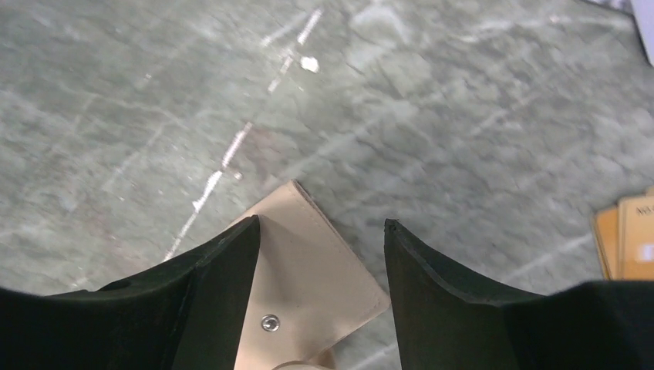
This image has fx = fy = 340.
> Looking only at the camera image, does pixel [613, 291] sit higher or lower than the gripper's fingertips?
lower
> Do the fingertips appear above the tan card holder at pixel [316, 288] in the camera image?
yes
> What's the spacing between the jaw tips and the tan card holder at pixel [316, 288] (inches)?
1.4
